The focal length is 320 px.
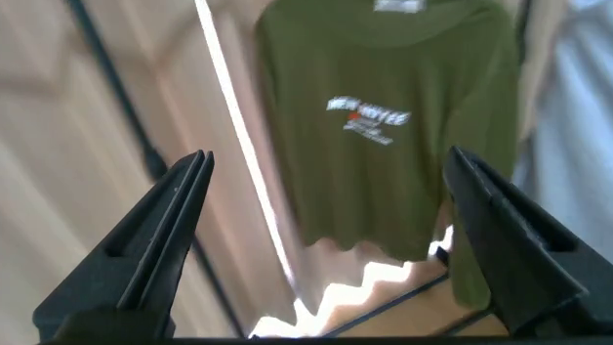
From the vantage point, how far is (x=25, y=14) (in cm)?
43.9

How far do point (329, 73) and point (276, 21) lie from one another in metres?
0.109

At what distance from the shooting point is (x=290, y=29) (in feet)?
1.481

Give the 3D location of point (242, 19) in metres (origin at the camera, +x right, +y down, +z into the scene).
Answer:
(-0.109, -0.259, 0.525)

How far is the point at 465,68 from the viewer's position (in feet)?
1.147

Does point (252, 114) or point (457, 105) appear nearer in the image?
point (457, 105)

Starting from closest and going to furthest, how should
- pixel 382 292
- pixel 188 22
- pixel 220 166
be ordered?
pixel 188 22 < pixel 220 166 < pixel 382 292

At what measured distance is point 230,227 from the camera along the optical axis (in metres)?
0.854

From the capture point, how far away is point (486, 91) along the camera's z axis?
0.356 metres

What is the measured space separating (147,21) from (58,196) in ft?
1.231

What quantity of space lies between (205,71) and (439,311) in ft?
3.394

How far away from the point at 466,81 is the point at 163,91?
54.3 cm

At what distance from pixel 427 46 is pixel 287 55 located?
0.205 meters

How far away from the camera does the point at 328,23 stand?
0.420 metres

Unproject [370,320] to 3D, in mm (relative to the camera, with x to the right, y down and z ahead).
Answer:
(218, 507, 1076)

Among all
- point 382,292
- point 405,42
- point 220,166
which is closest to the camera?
point 405,42

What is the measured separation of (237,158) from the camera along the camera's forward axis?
0.715m

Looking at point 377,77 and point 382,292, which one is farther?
point 382,292

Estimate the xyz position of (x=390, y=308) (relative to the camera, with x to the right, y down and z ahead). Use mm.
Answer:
(293, 475, 1097)

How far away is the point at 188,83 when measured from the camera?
60.8cm

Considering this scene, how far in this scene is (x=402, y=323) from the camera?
3.447 feet

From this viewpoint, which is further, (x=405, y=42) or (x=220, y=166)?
(x=220, y=166)

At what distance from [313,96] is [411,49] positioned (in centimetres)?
16.8
